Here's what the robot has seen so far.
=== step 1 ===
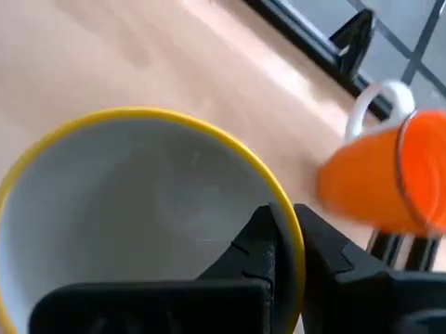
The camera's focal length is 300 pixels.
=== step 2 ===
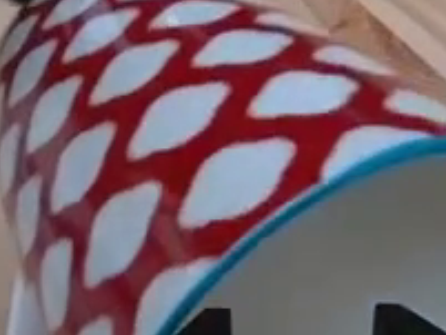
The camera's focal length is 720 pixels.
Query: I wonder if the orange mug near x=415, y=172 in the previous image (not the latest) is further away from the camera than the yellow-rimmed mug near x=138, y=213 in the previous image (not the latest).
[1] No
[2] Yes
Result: [2]
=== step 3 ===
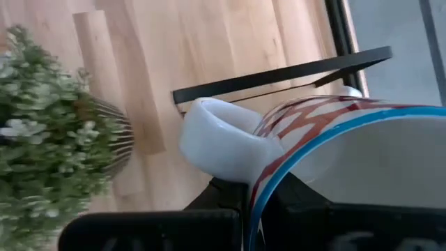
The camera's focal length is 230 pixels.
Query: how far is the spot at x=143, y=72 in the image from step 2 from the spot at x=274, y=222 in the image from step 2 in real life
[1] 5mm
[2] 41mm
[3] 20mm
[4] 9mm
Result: [2]
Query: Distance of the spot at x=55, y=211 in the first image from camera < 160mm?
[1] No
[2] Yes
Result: [2]
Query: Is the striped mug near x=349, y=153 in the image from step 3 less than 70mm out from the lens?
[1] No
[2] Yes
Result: [1]
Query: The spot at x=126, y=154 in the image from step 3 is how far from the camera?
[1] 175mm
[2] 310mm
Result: [2]
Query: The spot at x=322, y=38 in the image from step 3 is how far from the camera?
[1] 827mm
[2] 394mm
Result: [2]
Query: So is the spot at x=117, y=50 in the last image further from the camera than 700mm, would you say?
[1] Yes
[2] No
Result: [2]
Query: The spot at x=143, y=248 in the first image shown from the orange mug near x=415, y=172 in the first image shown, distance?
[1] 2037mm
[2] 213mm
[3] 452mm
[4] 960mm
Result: [2]
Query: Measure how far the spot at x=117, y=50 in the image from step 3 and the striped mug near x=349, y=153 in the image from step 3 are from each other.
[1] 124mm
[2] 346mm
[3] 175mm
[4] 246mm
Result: [2]
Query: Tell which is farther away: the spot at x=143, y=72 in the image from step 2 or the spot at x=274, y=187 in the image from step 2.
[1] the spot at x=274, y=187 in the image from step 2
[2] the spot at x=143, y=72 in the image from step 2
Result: [2]
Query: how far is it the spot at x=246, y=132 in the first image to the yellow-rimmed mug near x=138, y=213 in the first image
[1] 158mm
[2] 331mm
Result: [1]
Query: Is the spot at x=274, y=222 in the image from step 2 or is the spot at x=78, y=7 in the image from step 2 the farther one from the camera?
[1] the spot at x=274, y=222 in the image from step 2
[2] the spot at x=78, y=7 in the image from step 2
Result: [2]
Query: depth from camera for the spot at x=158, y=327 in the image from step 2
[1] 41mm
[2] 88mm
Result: [2]
